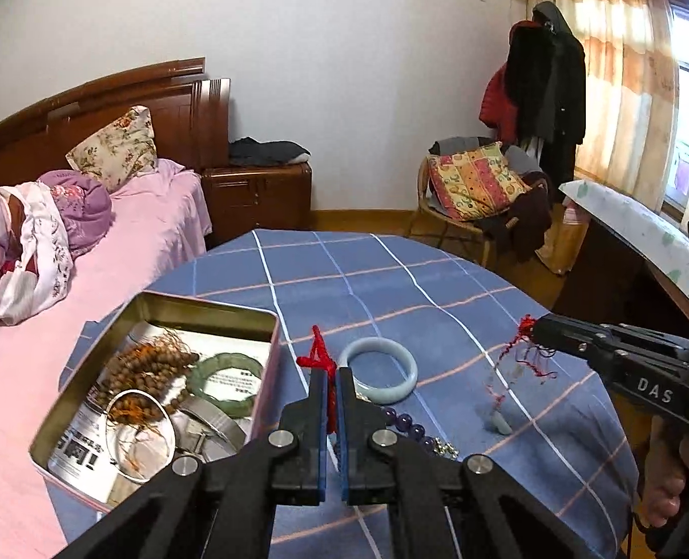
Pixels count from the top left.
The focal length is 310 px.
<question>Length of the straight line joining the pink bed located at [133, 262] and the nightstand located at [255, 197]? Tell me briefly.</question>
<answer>It comes to 85.7 centimetres.</answer>
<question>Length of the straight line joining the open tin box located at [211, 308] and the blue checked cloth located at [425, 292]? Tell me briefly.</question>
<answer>It comes to 25.7 centimetres.</answer>
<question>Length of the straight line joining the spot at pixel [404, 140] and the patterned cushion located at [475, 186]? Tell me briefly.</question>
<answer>It comes to 85.7 centimetres.</answer>
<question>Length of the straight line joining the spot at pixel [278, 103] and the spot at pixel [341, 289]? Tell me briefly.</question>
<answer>It comes to 160.8 centimetres.</answer>
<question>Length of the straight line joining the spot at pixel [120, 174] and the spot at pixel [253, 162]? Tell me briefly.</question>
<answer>It comes to 66.2 centimetres.</answer>
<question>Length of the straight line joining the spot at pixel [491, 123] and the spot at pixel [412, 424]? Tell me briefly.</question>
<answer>It comes to 197.0 centimetres.</answer>
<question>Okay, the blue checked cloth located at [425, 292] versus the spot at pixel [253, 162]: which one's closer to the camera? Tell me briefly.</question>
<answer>The blue checked cloth located at [425, 292] is closest.</answer>
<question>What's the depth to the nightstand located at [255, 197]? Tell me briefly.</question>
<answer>142.7 centimetres.</answer>
